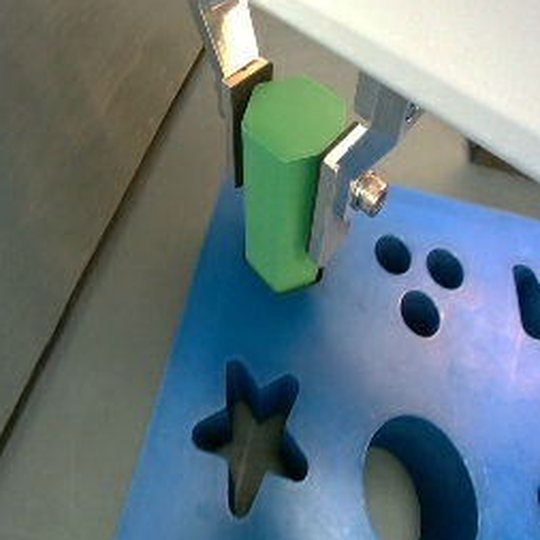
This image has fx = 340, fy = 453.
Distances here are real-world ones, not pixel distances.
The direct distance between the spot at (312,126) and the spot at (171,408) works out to 10.2 centimetres.
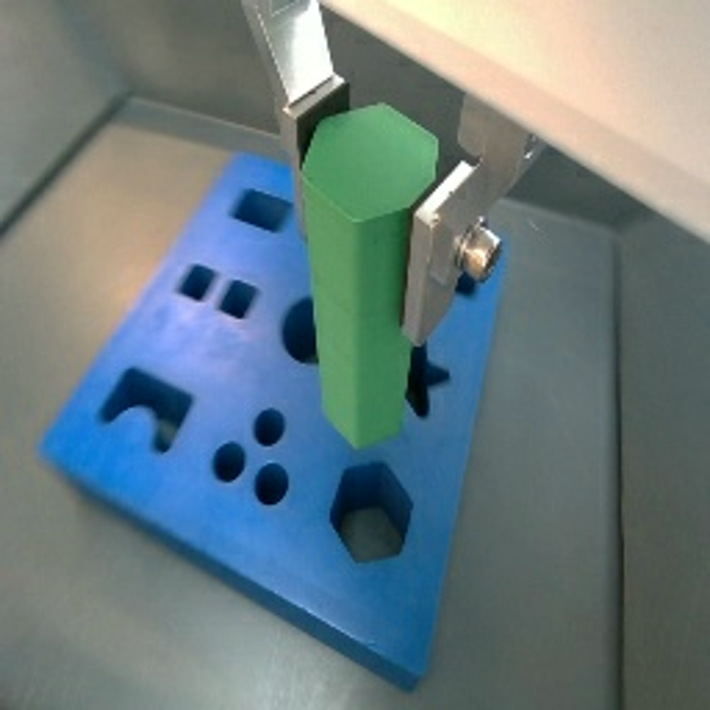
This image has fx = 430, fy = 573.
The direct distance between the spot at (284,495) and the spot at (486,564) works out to 12.6 centimetres.
